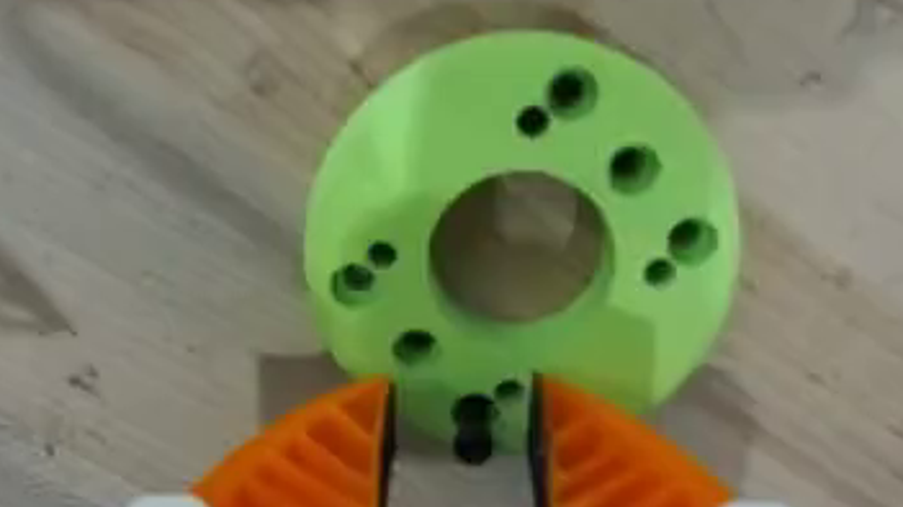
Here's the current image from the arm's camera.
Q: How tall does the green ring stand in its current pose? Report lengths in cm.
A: Its top is 1.9 cm up.
